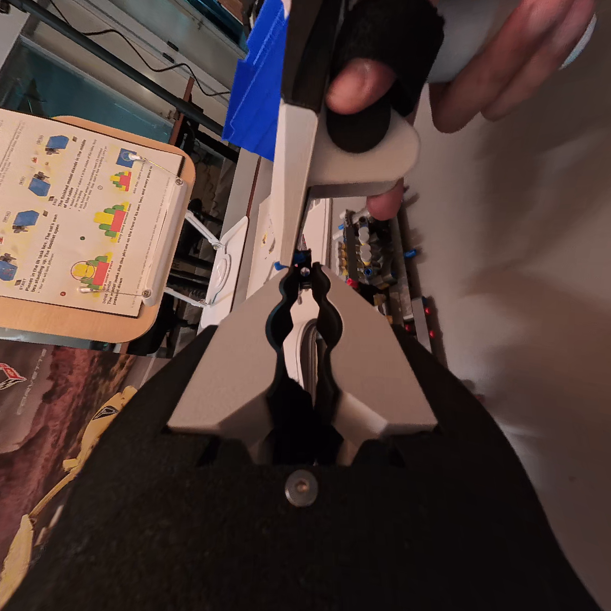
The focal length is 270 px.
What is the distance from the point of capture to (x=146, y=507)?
48 millimetres

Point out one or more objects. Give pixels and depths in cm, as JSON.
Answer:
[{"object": "wooden stand", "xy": [120, 327], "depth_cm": 39.4}, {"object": "blue bin", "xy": [260, 85], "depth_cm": 34.1}, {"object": "small black Lego connector", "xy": [304, 271], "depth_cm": 13.7}]

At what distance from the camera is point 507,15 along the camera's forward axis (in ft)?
0.33

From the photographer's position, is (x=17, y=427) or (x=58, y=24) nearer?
(x=17, y=427)

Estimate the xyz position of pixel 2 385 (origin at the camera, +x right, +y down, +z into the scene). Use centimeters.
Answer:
(-32.3, 8.4, 29.0)

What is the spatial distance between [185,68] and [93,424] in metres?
5.38

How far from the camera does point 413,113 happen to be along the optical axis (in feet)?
0.45

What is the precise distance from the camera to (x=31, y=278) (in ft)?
1.24

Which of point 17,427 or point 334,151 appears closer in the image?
point 334,151

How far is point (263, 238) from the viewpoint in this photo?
44.1 centimetres

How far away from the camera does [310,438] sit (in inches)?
7.81

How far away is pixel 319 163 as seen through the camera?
0.11 meters

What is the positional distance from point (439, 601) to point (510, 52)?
15.9cm

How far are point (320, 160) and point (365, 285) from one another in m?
0.11

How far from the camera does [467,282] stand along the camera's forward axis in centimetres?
16.6

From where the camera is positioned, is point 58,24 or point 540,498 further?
point 58,24

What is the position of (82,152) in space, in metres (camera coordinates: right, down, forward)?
(-0.351, -0.241, 0.421)

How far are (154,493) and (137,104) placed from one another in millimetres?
5036
